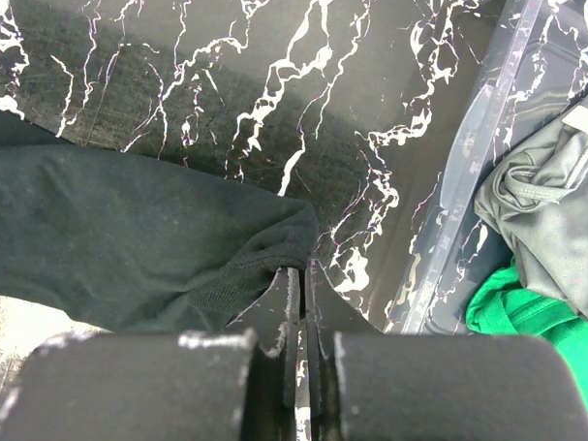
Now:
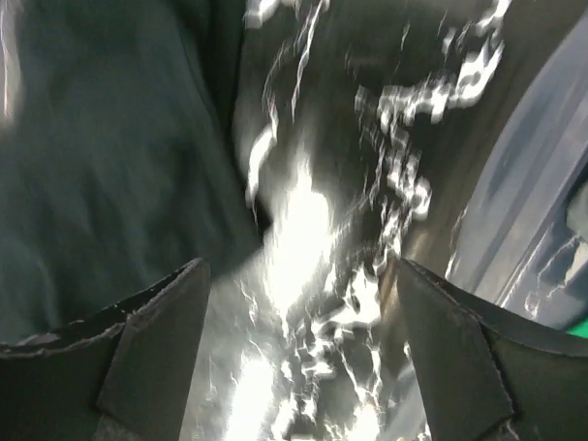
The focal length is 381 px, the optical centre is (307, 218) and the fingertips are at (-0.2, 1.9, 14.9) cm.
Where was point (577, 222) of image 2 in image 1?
[480, 206]
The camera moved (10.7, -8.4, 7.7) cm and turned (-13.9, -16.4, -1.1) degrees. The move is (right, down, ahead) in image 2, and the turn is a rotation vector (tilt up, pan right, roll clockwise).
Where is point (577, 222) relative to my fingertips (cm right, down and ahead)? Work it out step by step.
Same point in image 1: (480, 206)
Lens distortion: small
Without the rotation = (480, 206) rotated by (13.9, 16.4, 1.1) degrees = (650, 103)
Parallax in y = 103 - 222 = -119 px
Pixels from centre = 103 - 218 = -115 px
Depth = (focal length × move down - pixels from centre × move ahead) / parallax = (381 × (-8.4) - (-115) × 7.7) / (-119) = (-3200.4 - (-885.5)) / (-119) = -2314.9 / (-119) = 19.5 cm
Right of the camera ≈ 14.1 cm
Down from the camera ≈ 0.2 cm
Offset = (right, down, depth) - fingertips = (14.1, 0.2, 19.5) - (-0.2, 1.9, 14.9) = (14.3, -1.7, 4.6) cm
Would the fingertips close on that exact spot? no
